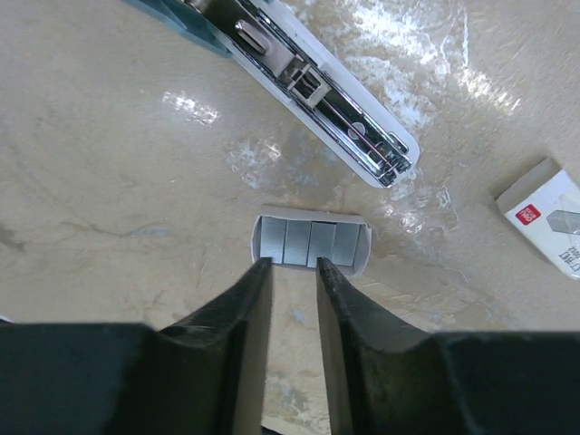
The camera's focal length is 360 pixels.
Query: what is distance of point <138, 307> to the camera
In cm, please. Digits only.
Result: 22.9
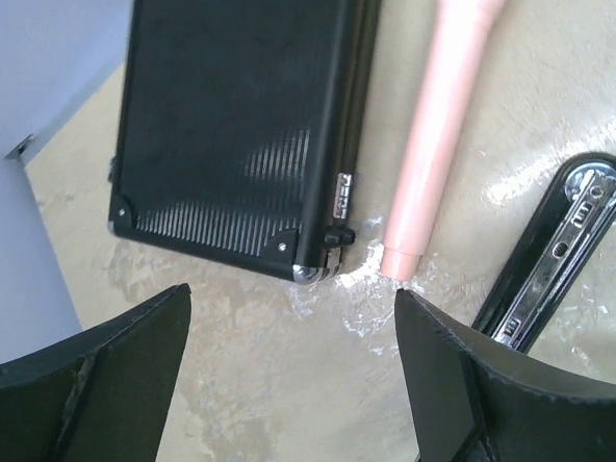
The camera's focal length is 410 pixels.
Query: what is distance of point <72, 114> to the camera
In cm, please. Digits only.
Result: 47.3
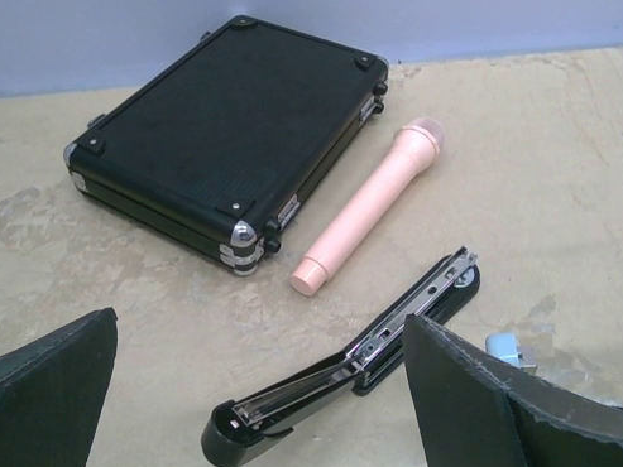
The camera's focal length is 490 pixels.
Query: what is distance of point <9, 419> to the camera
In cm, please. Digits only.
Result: 8.6
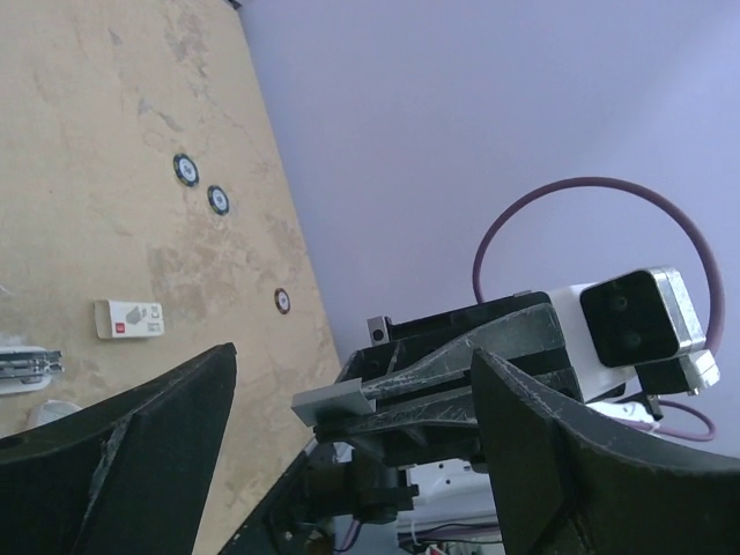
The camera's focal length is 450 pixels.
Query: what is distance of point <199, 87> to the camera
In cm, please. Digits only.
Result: 59.9
